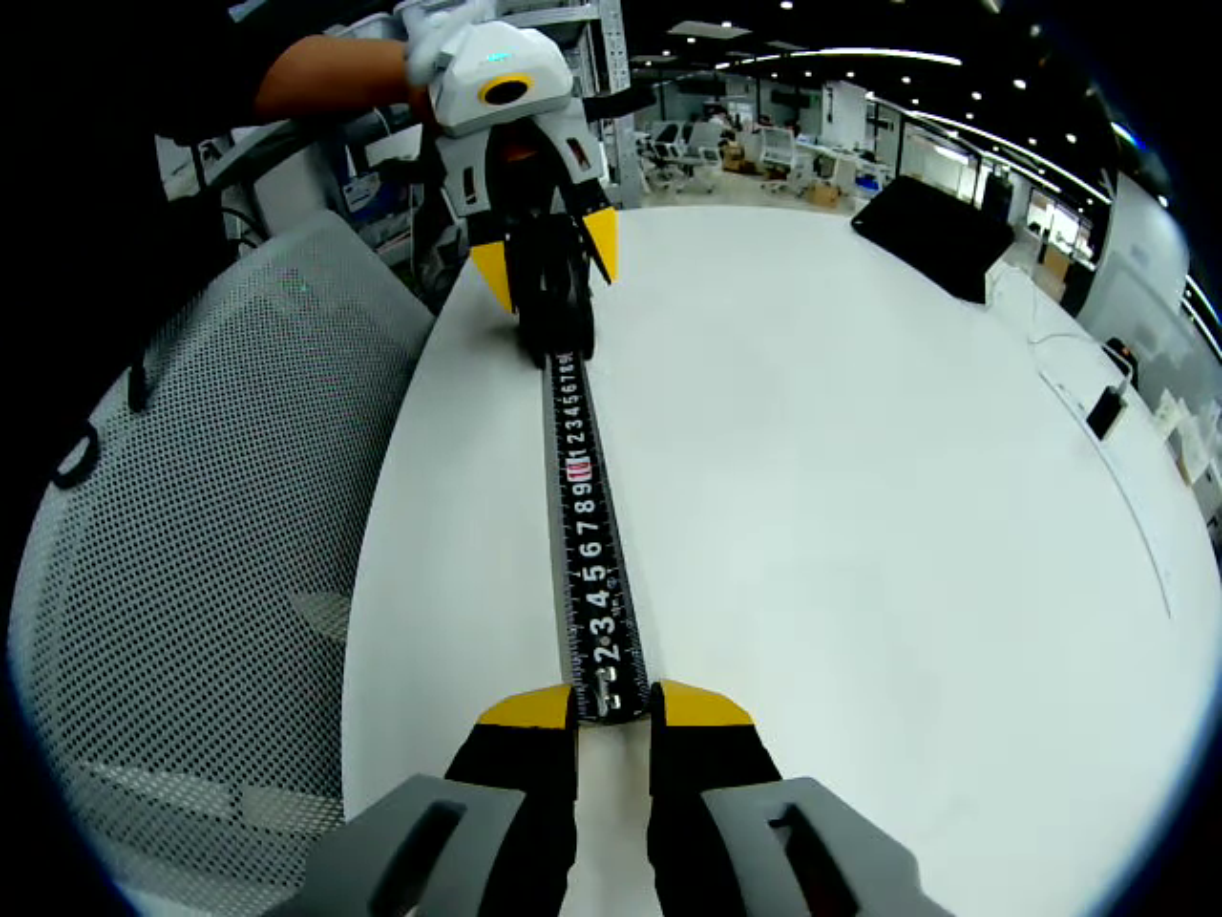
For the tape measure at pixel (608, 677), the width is 24 mm.
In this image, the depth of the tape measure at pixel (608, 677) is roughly 116 mm.
